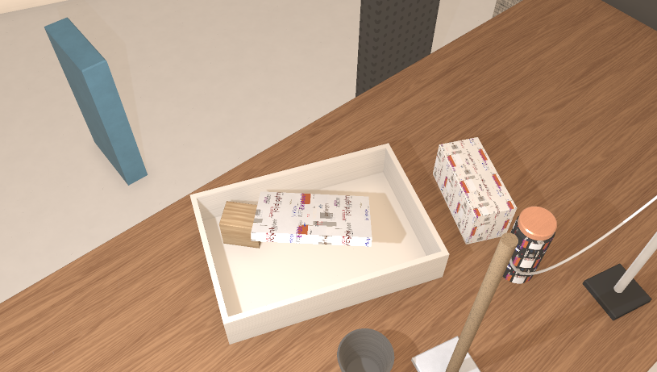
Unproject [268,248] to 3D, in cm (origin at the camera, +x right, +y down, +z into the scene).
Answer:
(-10.8, 11.1, 109.3)

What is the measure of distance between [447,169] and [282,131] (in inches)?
51.82

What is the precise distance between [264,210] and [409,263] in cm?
25.9

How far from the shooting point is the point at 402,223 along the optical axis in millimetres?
1128

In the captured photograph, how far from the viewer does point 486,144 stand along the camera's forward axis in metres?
1.25

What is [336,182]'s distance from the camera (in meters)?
1.18

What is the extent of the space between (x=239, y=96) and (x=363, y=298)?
1.61m

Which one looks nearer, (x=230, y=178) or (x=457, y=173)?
(x=457, y=173)

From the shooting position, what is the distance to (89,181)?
7.215 feet

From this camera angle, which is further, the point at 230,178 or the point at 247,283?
the point at 230,178

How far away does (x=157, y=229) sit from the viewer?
1120 millimetres

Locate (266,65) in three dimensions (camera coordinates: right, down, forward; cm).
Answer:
(-26.4, -51.2, 259.2)

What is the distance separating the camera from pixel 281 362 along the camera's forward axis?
0.97m

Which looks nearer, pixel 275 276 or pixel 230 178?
pixel 275 276

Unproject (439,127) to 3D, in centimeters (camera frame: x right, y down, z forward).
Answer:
(23.5, -12.4, 128.4)

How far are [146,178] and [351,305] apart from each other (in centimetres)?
139.3

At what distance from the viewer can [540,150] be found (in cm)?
124.5

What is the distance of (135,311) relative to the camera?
3.342 feet

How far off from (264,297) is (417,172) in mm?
399

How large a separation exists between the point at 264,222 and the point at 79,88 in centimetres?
123.6

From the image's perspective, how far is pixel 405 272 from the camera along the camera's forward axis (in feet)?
3.28
